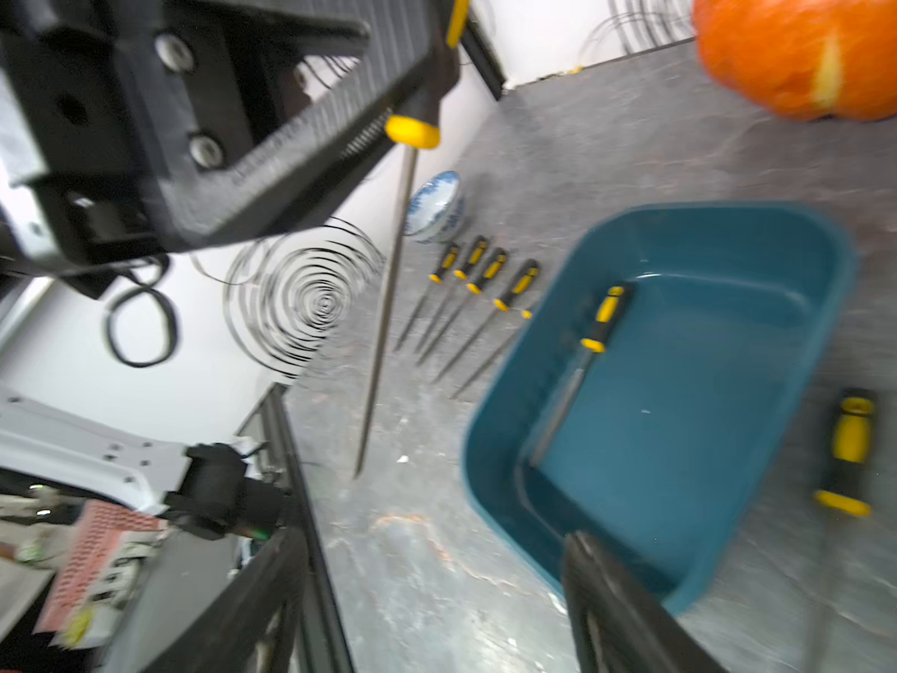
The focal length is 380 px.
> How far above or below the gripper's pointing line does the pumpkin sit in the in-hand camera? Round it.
up by 0.12 m
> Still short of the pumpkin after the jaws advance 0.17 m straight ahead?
yes
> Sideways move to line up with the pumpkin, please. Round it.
right by 0.25 m
